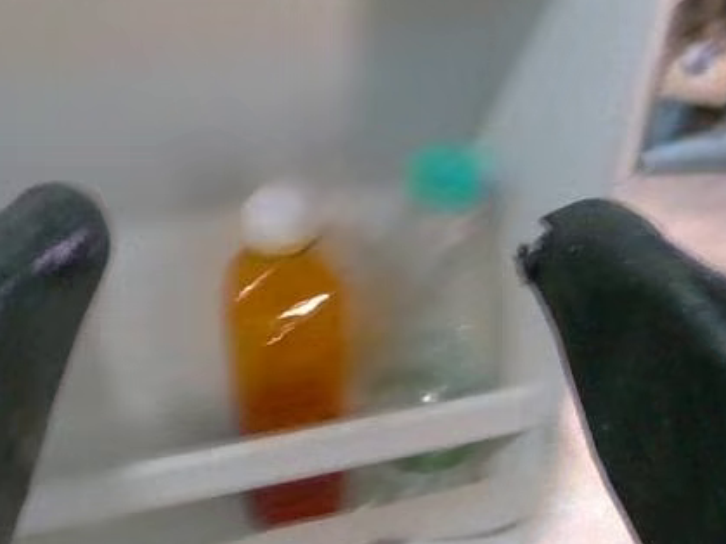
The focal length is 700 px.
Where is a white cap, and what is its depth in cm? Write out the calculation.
Location: (279, 224)
Edges: (241, 218), (316, 218)
Size in the image = 316 - 241 = 75 px
Physical size ~ 3.2 cm
Depth = focal length * physical size / size in the image = 700 * 3.2 / 75 = 29.9 cm
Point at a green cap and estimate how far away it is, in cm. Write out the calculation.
Location: (449, 177)
Edges: (447, 146), (447, 210)
Size in the image = 210 - 146 = 64 px
Physical size ~ 2.6 cm
Depth = focal length * physical size / size in the image = 700 * 2.6 / 64 = 28.4 cm
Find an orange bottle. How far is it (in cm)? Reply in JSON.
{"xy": [285, 293], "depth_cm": 30.2}
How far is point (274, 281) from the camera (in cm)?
30.1
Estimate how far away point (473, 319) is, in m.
0.297
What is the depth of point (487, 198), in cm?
27.8
